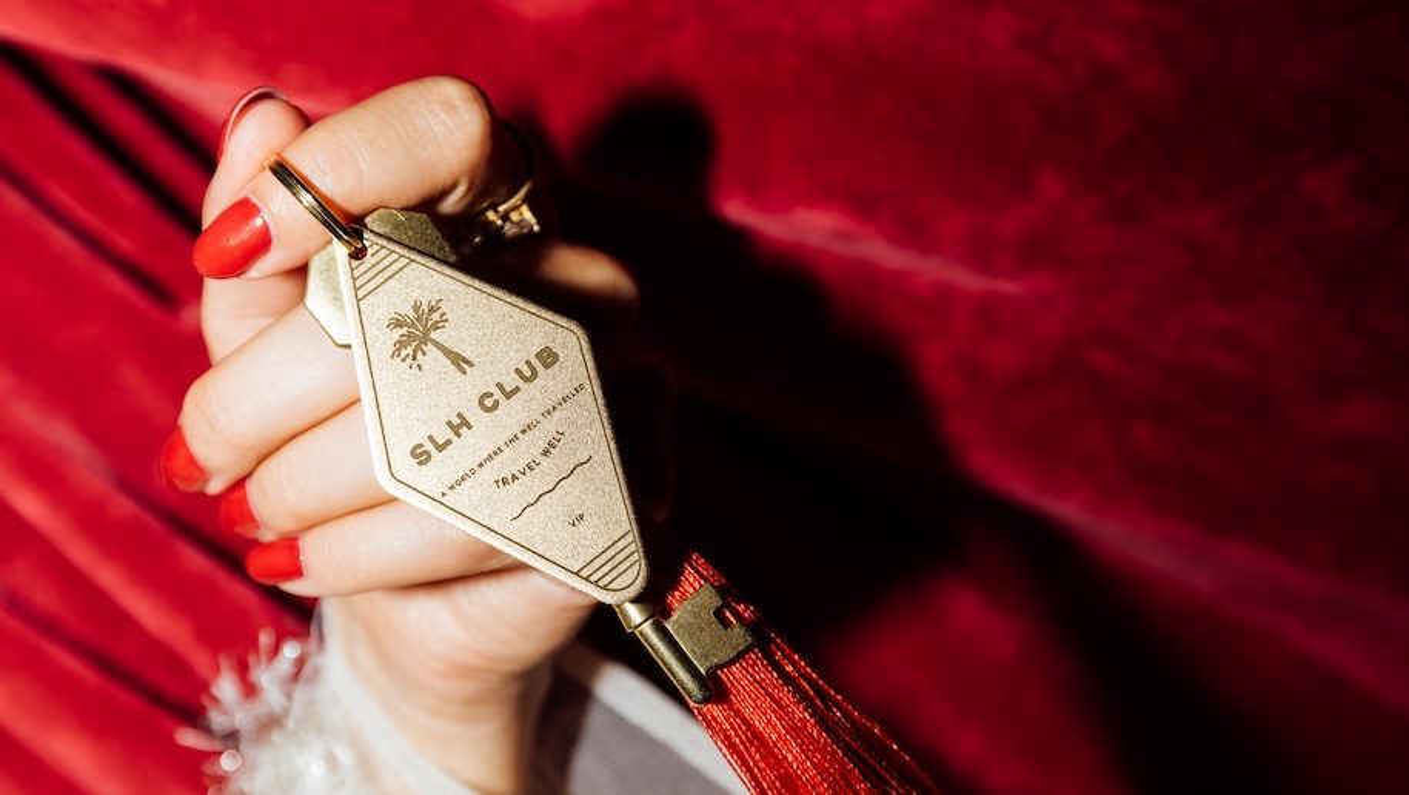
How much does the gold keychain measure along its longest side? 105 mm
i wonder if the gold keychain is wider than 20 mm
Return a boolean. true
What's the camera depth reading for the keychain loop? 156 mm
